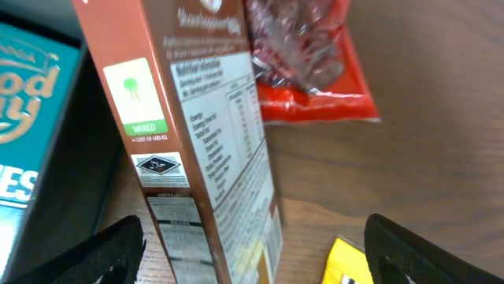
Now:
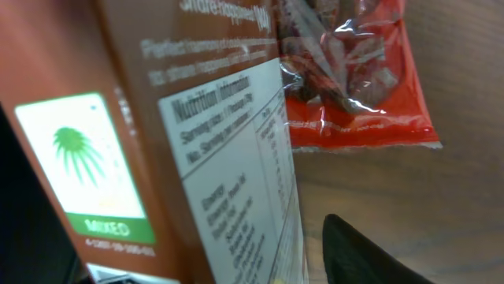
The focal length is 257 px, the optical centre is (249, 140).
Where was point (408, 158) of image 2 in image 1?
[365, 135]
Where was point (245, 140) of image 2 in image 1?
[216, 94]
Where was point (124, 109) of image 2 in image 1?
[156, 65]
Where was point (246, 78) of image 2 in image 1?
[218, 61]
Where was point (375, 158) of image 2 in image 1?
[337, 135]
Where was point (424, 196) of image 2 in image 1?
[380, 167]
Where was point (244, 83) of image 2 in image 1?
[217, 64]
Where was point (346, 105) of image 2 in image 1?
[305, 89]
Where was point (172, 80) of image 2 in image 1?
[176, 55]
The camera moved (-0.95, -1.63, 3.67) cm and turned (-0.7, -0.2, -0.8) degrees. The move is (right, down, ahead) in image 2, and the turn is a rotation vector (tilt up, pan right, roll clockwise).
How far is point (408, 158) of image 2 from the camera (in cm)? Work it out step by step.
In image 1: (365, 135)
Lens distortion: small
Without the rotation = (365, 135) rotated by (0.7, 0.2, 0.8) degrees = (366, 133)
Parallax in x = 366 − 408 = -42 px
Pixels from centre = 366 − 249 = 117 px
Depth = (focal length × move right − pixels from centre × move ahead) / parallax = (257 × (-0.95) − 117 × 3.67) / (-42) = (-244.15 − 429.39) / (-42) = -673.54 / (-42) = 16.0 cm
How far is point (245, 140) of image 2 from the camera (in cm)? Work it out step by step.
In image 1: (216, 94)
Lens distortion: small
Without the rotation = (216, 94) rotated by (0.7, 0.2, 0.8) degrees = (218, 90)
Parallax in y = 90 − 140 = -50 px
Pixels from centre = 90 − 140 = -50 px
Depth = (focal length × move down − pixels from centre × move ahead) / parallax = (257 × (-1.63) − (-50) × 3.67) / (-50) = (-418.91 − (-183.5)) / (-50) = -235.41 / (-50) = 4.7 cm
